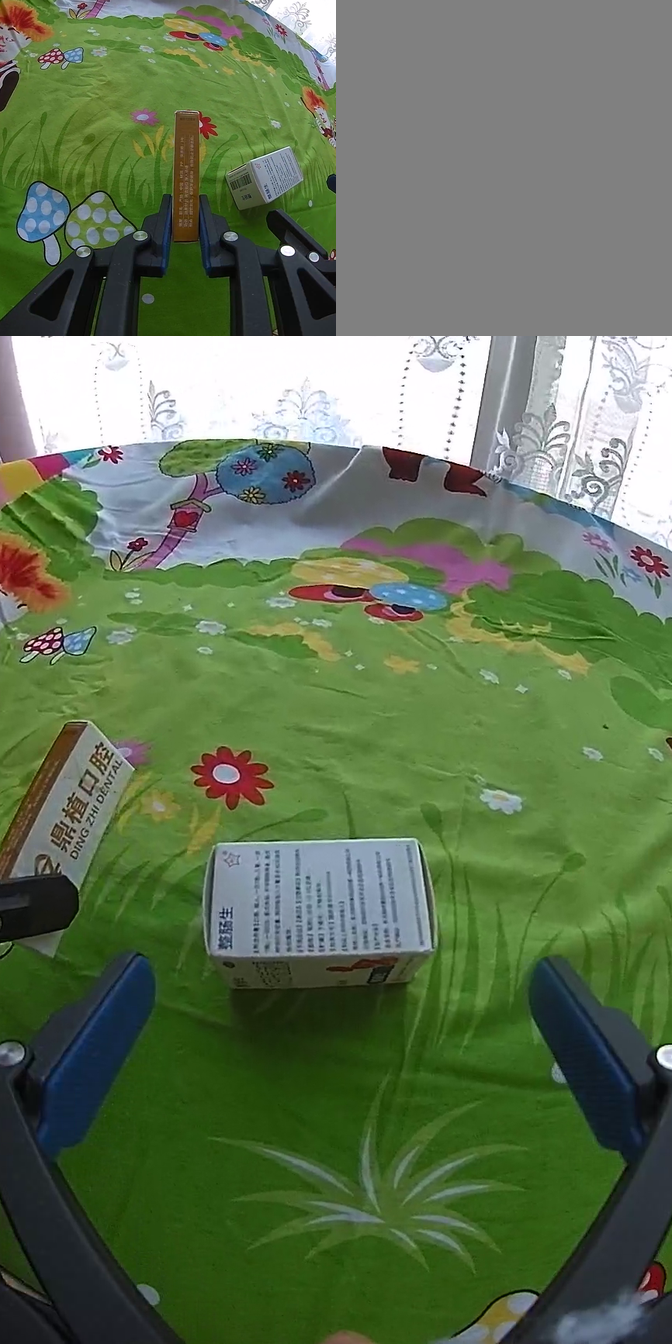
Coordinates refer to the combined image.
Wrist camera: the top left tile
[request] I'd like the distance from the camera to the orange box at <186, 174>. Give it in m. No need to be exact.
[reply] 0.11 m.
